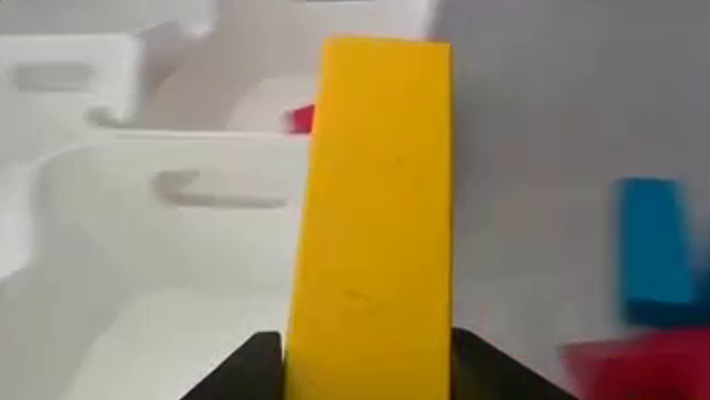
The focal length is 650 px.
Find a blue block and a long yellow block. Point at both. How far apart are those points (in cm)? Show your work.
Blue block: pixel (659, 285), depth ~ 24.4 cm
Long yellow block: pixel (369, 329), depth ~ 9.7 cm
Gap in the image plane ~ 13.1 cm
Depth gap = 24.4 - 9.7 = 14.7 cm
Total distance = sqrt(gap in the image plane**2 + depth gap**2) = sqrt(13.1**2 + 14.7**2) = 19.7 cm
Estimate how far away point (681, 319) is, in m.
0.241
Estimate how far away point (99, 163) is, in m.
0.258
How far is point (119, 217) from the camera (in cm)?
27.2
